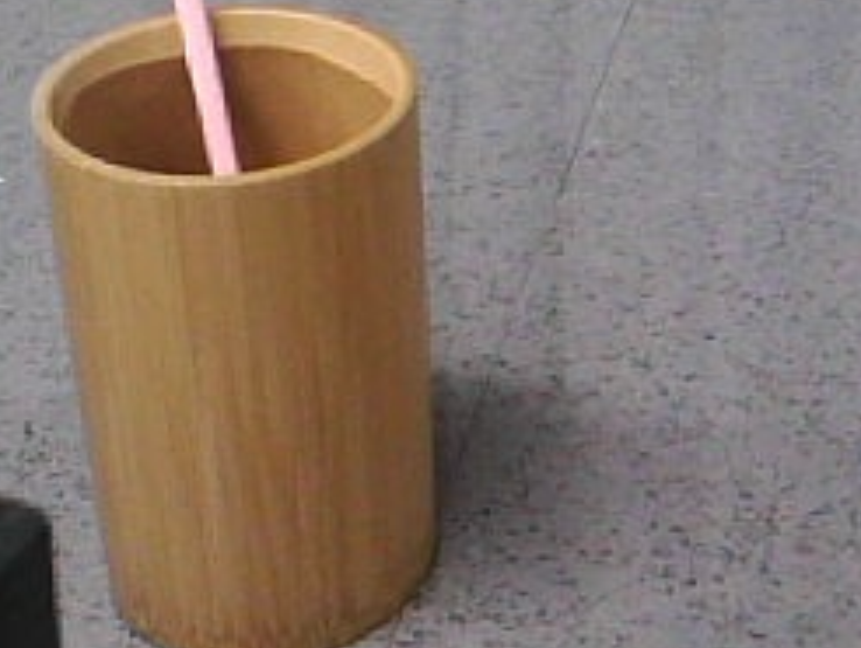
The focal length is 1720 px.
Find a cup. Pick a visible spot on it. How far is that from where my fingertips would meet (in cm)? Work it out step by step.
Where the fingertips would meet: at (589, 604), depth ≈ 11.7 cm
Cup: at (250, 320), depth ≈ 35.1 cm
Ahead = object depth − fingertip depth = 35.1 − 11.7 = 23.4 cm
Right of the fingertips ≈ -6.3 cm
Down from the fingertips ≈ 0.7 cm
Distance = √(ahead² + right² + down²) = √(23.4² + (-6.3)² + 0.7²) = 24.2 cm
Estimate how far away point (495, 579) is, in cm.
42.3
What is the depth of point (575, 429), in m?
0.473
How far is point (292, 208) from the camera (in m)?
0.343
